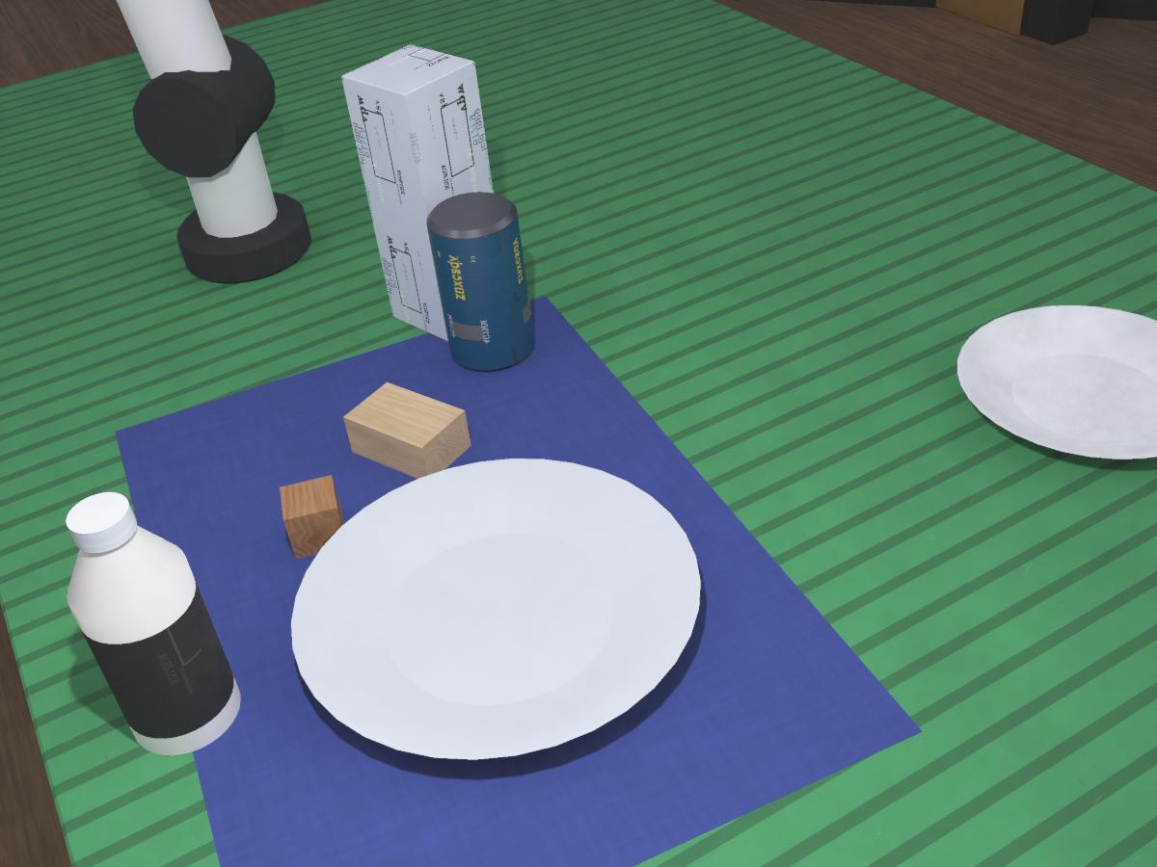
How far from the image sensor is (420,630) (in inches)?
28.08

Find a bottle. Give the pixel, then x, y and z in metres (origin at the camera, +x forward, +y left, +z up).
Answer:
(148,629), at (0.605, 0.215, -0.098)

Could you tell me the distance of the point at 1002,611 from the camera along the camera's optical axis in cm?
69.2

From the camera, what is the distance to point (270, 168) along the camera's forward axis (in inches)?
48.96

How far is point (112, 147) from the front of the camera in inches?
51.94

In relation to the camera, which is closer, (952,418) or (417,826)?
(417,826)

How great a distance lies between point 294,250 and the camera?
1.071 m

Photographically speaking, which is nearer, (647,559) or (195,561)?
(647,559)

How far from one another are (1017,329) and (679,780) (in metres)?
0.451

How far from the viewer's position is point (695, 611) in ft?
2.227

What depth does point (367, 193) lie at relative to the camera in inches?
36.41

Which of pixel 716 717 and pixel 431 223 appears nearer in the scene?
pixel 716 717

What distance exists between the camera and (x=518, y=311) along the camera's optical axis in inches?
35.41

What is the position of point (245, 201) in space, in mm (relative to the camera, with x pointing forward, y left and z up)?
(1042, 287, 200)

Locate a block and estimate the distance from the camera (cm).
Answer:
(310, 514), 75.9 cm

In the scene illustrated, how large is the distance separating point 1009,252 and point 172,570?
71.1 cm

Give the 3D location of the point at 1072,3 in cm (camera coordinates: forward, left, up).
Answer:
(290.6, -118.9, 103.6)

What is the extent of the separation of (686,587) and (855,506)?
5.60 inches

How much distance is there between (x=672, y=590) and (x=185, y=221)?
630mm
